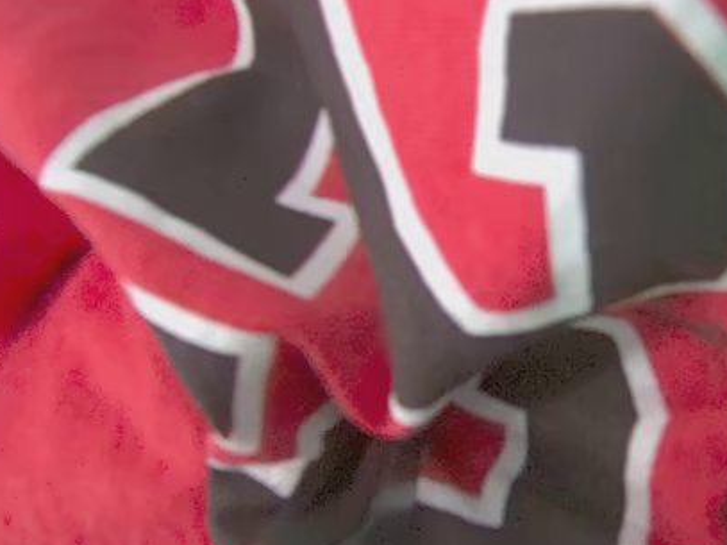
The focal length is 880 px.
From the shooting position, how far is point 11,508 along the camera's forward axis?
0.450 ft

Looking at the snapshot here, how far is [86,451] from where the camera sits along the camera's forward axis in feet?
0.427

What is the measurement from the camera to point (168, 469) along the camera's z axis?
124 mm

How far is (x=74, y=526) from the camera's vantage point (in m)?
0.131
